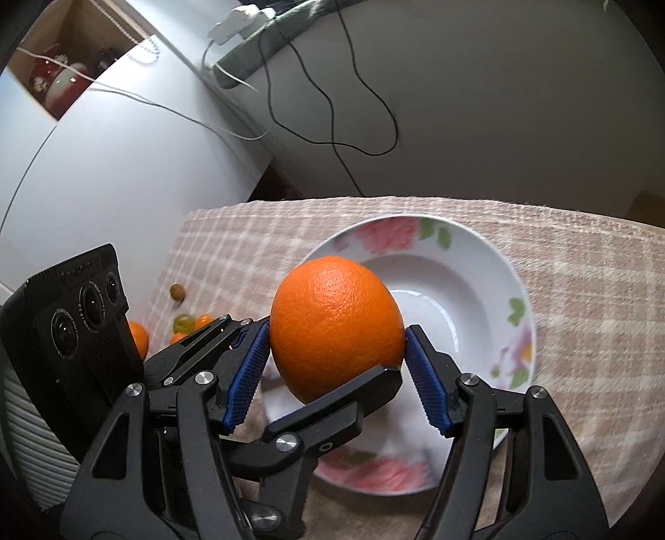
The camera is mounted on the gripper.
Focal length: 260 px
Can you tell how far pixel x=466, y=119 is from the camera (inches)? Maybe 14.3 in.
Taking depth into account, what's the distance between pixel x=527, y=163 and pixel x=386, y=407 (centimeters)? Best guess: 51.0 cm.
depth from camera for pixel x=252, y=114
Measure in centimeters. 53.6 cm or so.
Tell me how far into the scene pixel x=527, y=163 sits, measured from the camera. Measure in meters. Somewhere near 0.373 m.
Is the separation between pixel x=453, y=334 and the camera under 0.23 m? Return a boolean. True
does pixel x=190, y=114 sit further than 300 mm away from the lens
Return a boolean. True
